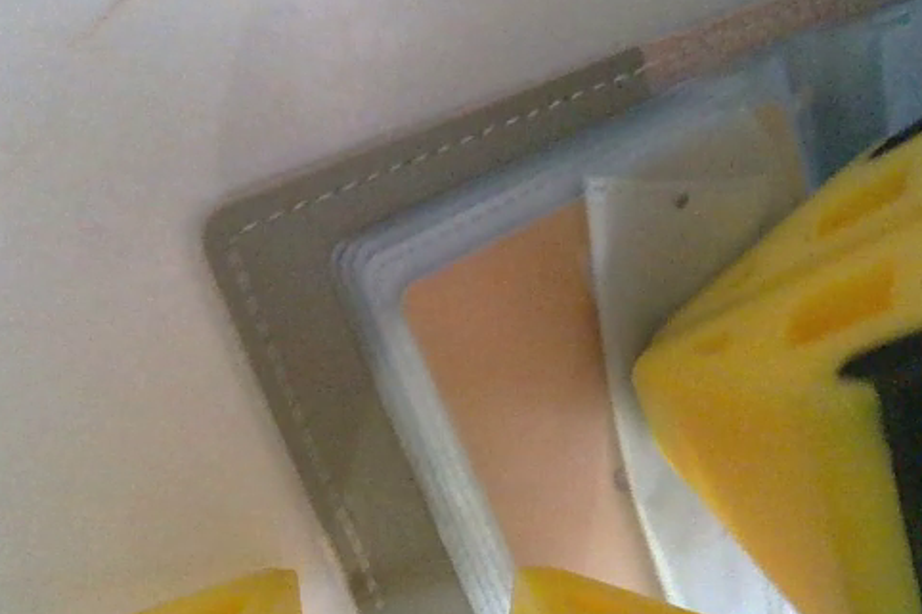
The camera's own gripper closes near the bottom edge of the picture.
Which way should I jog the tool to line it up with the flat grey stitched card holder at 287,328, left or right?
left
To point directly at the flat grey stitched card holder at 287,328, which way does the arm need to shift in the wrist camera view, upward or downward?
up
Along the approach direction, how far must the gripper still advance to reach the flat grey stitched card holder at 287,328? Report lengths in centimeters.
approx. 1.2 cm
